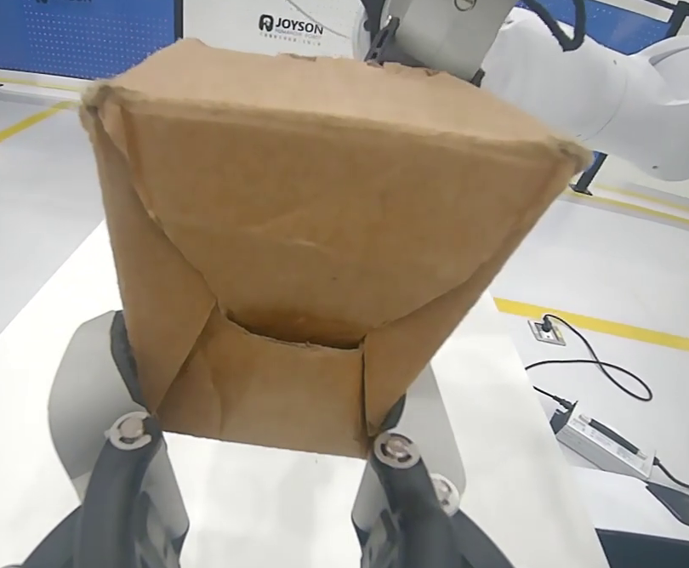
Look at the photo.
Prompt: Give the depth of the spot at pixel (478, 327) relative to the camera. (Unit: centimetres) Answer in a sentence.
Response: The spot at pixel (478, 327) has a depth from the camera of 59.6 cm.

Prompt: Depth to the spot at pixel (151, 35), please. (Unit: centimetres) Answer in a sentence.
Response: The spot at pixel (151, 35) lies at roughly 266.2 cm from the camera.

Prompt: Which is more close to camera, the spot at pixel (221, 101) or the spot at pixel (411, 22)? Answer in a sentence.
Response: In this photo, of the spot at pixel (221, 101) and the spot at pixel (411, 22), the one closer to the camera is the spot at pixel (221, 101).

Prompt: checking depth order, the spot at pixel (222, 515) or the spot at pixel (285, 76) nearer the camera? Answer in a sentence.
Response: Comparing the spot at pixel (222, 515) with the spot at pixel (285, 76), the nearer to the camera is the spot at pixel (285, 76).

